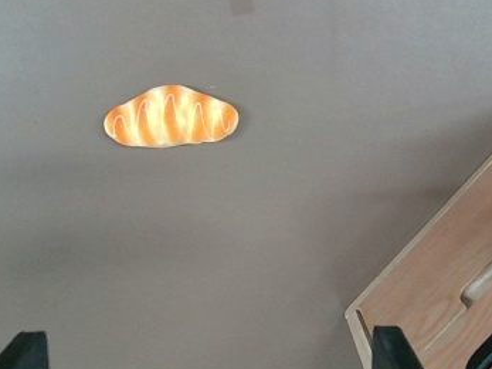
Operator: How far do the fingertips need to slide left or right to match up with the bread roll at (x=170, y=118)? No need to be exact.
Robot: left by 61 mm
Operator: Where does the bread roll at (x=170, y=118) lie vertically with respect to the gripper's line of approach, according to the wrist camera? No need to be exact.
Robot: up by 6 mm
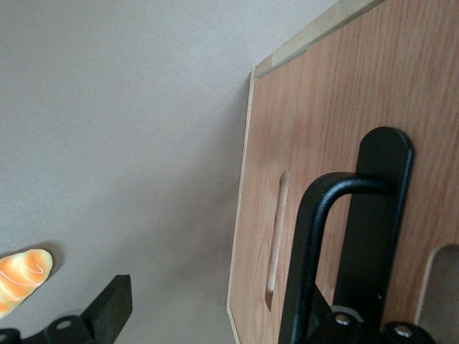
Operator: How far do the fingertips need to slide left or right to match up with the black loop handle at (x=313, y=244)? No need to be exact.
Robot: right by 44 mm
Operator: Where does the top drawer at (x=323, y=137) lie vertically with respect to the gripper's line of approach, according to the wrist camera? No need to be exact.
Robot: up by 74 mm
